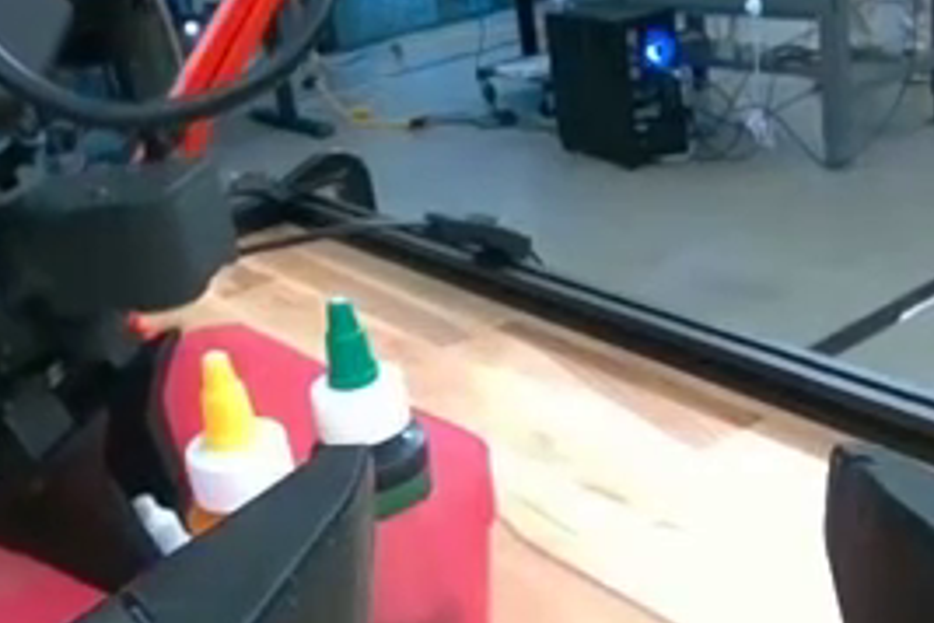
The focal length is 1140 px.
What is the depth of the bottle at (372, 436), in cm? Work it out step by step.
True size ≈ 5.6 cm
Edges: (328, 323), (400, 509)
Size in pixels = √((400 − 328)² + (509 − 323)²) = 199 px
Depth = focal length × true size / size in pixels = 1140 × 5.6 / 199 = 32.1 cm
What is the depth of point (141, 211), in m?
0.296
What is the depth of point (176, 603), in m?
0.073
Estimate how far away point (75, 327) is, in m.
0.334
